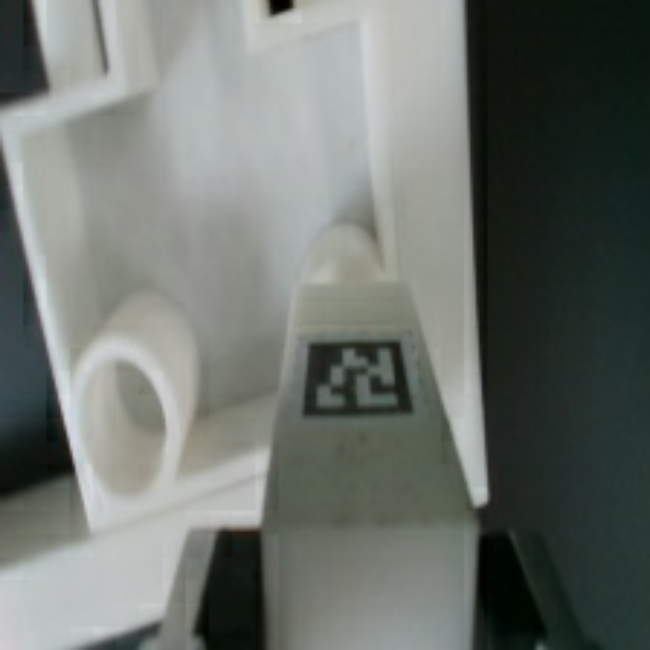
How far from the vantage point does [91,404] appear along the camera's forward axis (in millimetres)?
144

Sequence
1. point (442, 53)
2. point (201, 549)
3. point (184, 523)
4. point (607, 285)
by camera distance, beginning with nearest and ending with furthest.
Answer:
point (201, 549), point (442, 53), point (184, 523), point (607, 285)

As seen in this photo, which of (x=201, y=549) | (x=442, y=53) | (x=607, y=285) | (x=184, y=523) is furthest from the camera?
(x=607, y=285)

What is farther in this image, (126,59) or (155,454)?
(155,454)

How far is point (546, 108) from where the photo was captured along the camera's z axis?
0.505 ft

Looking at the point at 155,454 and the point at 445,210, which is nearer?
the point at 445,210

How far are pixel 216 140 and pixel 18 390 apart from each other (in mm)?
89

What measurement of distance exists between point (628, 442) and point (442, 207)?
0.107 m

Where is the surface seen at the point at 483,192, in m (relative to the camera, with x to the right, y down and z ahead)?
(0.053, -0.024, 0.158)

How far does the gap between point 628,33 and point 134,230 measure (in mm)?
168

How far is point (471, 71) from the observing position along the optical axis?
15.1cm

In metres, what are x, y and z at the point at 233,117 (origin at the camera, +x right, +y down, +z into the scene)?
(-0.031, -0.037, 0.150)

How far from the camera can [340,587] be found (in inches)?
2.66

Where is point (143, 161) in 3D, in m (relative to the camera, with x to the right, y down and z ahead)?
(-0.061, -0.029, 0.152)

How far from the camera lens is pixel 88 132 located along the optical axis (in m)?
0.149

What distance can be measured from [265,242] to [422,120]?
0.060 m

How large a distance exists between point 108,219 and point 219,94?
0.044 m

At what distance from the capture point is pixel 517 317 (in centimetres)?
16.7

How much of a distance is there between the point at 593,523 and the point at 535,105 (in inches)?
3.86

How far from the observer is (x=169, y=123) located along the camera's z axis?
0.150 metres

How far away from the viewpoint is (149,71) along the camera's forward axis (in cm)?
14.1

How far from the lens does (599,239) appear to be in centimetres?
16.3
